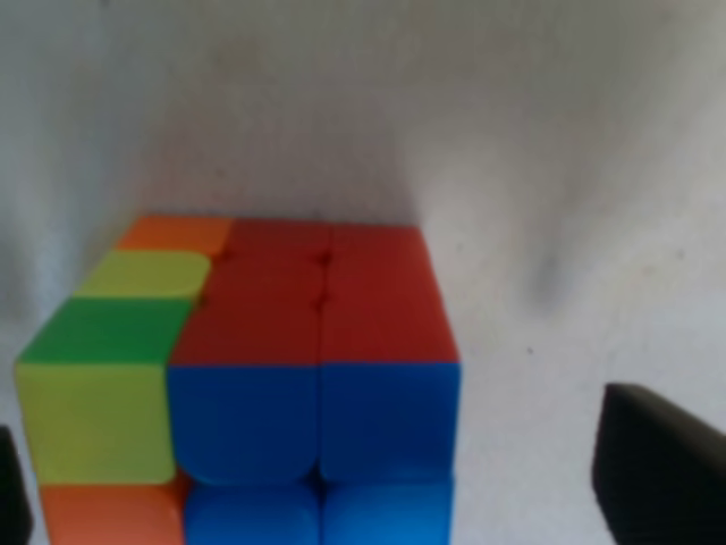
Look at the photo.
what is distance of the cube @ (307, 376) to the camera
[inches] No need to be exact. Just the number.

4

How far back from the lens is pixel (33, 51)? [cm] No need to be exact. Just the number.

13

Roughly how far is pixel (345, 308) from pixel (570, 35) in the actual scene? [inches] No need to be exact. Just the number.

3

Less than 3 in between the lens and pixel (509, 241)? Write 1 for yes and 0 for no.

0

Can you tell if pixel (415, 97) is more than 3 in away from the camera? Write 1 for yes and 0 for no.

1

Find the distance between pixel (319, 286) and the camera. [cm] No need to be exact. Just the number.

11

